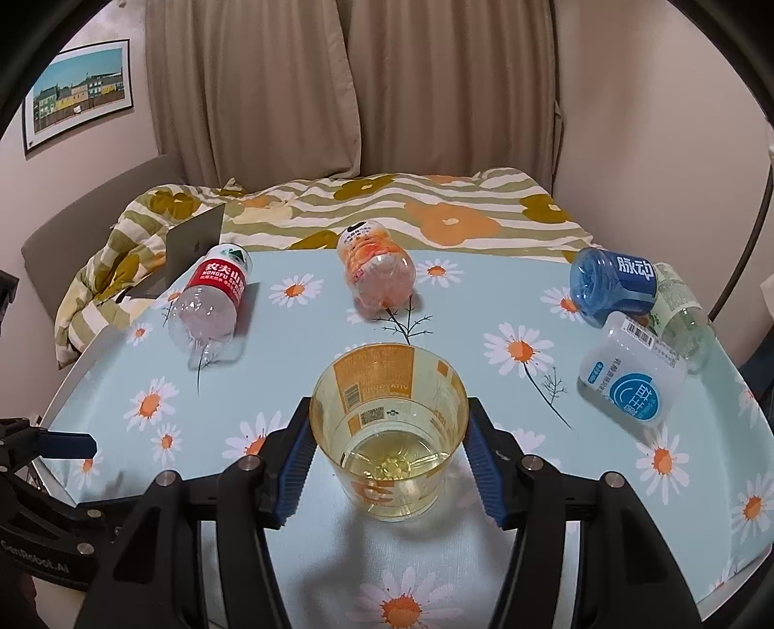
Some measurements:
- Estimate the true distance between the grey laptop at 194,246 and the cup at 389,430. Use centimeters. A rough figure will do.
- Looks like 86 cm.
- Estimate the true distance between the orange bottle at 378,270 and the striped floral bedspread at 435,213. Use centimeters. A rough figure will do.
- Looks like 73 cm.
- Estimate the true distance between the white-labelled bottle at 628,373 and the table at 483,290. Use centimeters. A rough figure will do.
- Looks like 17 cm.
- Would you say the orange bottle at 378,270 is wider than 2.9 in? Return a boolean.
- False
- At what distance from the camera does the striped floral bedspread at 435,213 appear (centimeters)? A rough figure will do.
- It's roughly 87 cm from the lens.
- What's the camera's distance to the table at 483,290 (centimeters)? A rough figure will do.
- I'd estimate 29 cm.
